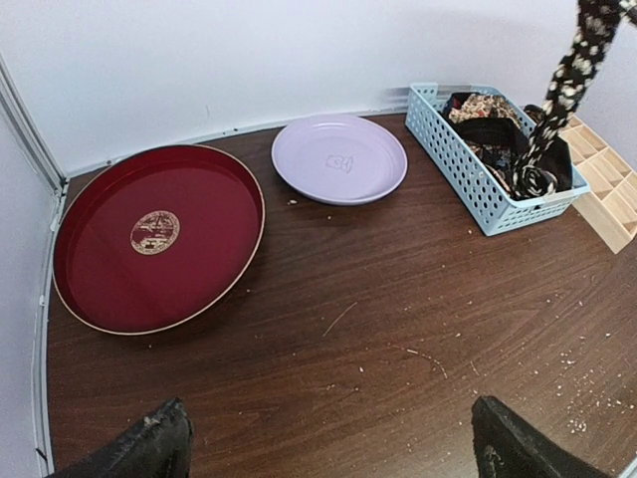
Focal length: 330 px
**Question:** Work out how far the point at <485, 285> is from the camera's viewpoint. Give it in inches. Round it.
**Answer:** around 16 inches

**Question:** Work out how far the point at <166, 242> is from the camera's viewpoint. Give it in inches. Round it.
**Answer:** around 16 inches

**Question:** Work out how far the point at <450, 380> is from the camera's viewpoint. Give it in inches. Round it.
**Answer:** around 13 inches

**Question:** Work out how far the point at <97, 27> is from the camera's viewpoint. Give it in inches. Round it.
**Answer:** around 13 inches

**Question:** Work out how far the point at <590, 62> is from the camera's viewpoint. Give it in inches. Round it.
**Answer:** around 10 inches

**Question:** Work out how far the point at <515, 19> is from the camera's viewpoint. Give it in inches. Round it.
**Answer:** around 20 inches

